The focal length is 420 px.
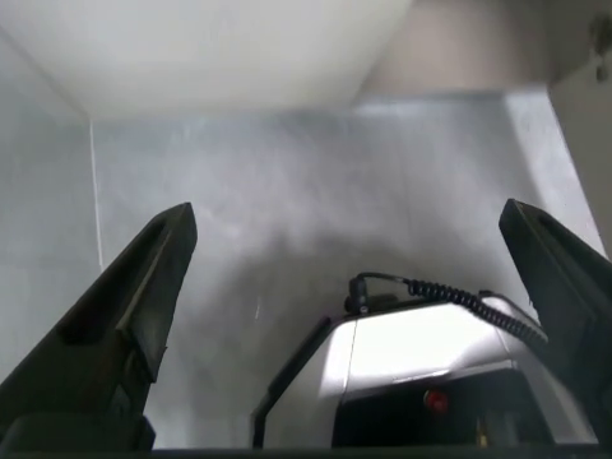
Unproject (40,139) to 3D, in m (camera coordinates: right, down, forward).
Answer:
(-0.330, -0.112, 0.528)

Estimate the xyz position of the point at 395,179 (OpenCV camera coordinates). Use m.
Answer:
(0.170, -0.095, 0.782)

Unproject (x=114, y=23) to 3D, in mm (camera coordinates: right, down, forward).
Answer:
(-151, -163, 335)

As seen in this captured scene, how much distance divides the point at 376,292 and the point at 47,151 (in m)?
0.464

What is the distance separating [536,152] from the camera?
2.707ft

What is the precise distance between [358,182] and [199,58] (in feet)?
1.381

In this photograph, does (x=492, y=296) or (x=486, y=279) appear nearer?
(x=492, y=296)

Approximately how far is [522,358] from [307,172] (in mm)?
450

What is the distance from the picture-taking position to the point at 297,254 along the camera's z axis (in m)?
0.745

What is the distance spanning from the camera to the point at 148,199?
713 millimetres

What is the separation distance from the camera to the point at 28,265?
0.477 meters

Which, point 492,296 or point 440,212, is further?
point 440,212

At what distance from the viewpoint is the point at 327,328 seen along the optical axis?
517 mm

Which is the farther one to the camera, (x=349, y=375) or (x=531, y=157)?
(x=531, y=157)

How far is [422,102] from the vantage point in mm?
790

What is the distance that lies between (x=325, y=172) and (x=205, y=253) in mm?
256

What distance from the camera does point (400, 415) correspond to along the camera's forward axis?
0.503 meters

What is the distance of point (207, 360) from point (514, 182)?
670mm

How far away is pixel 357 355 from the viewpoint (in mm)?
507

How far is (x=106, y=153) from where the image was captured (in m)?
0.705
